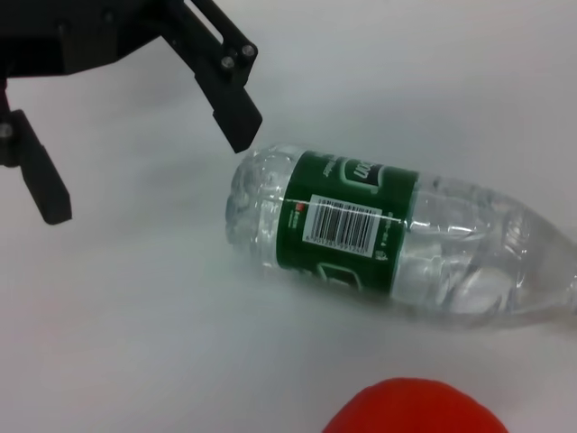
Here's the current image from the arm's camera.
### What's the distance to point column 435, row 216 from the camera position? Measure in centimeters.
~23.0 centimeters.

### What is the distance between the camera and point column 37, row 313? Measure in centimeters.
~28.9 centimeters.

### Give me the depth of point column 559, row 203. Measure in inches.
~11.4 inches.

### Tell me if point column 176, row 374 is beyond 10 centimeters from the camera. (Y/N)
Y.

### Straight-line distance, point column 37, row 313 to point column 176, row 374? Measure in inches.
~3.4 inches.

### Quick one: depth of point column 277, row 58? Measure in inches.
~14.4 inches.

